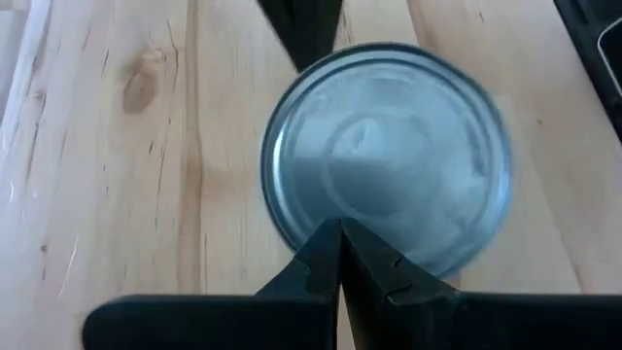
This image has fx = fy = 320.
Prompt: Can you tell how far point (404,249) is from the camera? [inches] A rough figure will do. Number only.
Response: 4

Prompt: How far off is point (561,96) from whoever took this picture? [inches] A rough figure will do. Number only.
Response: 7

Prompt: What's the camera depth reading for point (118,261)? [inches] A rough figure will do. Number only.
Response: 5

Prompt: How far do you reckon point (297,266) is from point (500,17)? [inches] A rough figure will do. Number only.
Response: 8

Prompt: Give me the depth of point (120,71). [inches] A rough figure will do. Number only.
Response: 6

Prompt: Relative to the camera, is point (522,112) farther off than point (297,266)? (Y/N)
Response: Y

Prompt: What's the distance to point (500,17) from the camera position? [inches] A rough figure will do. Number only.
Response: 7

